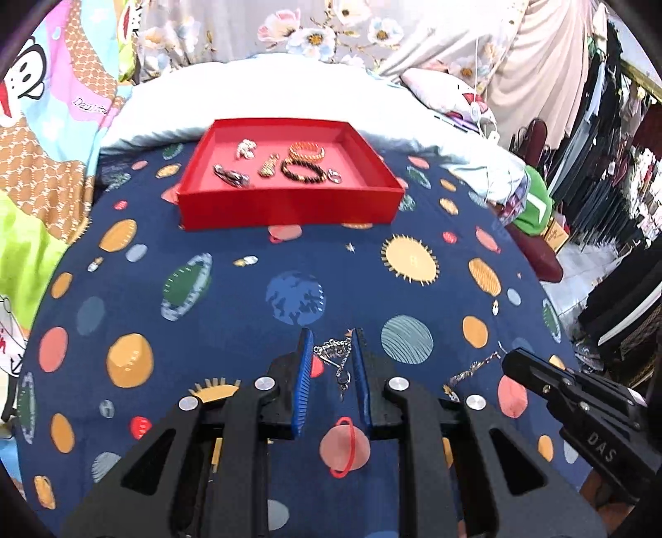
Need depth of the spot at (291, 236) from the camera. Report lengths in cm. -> roughly 25.7 centimeters
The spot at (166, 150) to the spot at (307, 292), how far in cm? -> roughly 38.6 centimeters
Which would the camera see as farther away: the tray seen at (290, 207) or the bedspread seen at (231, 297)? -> the tray
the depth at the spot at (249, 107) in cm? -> roughly 42.6 centimeters
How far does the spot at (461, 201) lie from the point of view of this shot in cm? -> roughly 40.1 centimeters
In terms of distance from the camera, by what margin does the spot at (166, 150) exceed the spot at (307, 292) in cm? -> roughly 13.4 centimeters
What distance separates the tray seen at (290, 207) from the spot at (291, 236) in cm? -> roughly 3.0 centimeters
